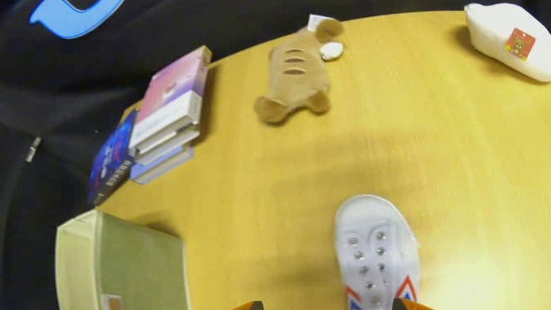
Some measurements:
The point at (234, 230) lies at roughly 373mm from the camera.
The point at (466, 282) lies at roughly 189mm from the camera.
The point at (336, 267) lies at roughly 276mm from the camera.
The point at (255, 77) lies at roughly 550mm from the camera.
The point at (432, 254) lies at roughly 224mm from the camera.
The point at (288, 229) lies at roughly 332mm from the camera.
